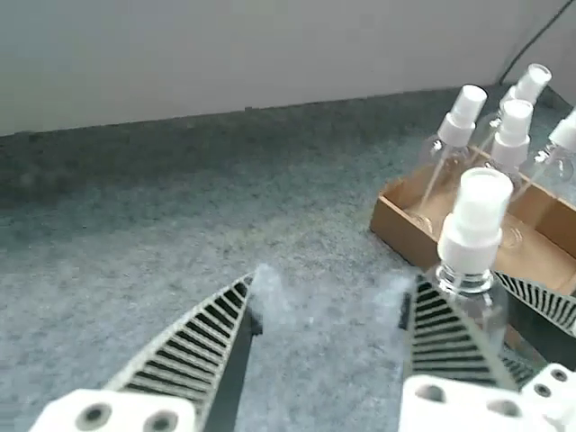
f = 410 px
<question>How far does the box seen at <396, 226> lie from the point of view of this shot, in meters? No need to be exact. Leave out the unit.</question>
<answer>0.35</answer>
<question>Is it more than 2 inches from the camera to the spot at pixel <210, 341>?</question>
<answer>yep</answer>
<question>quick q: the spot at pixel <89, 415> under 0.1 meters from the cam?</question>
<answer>yep</answer>
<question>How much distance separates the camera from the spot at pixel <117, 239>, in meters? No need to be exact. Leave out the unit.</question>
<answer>0.34</answer>
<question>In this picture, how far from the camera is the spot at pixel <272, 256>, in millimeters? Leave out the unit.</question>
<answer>342</answer>
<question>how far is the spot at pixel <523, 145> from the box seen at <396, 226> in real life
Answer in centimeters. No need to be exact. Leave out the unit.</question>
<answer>11</answer>
